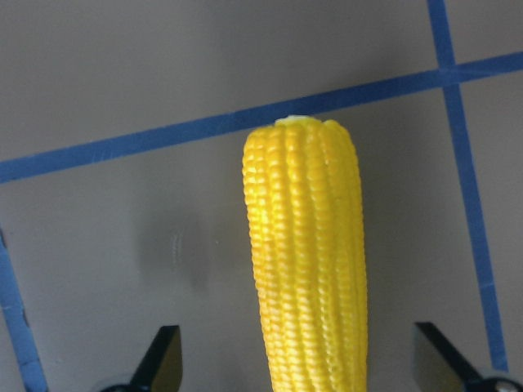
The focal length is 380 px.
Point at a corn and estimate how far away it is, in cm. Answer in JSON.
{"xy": [302, 187], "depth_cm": 14.7}
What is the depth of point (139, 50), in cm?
17.9
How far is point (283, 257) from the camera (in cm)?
15.2
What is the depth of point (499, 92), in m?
0.203
